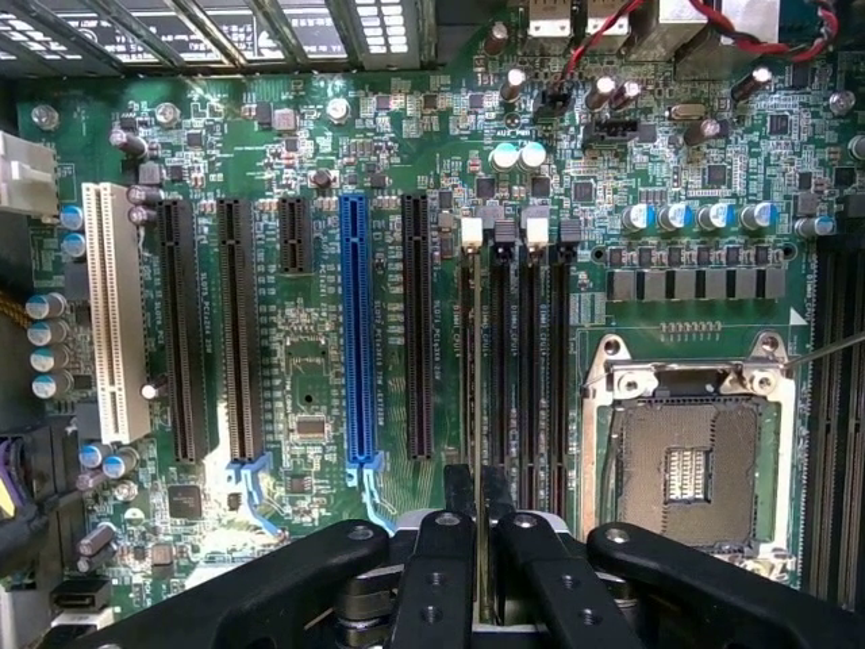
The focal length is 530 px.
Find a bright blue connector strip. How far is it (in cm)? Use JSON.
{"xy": [353, 203], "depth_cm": 17.4}
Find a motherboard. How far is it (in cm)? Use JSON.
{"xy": [326, 290], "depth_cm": 18.5}
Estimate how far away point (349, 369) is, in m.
0.179
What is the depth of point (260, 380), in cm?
18.7
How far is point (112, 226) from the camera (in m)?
0.168
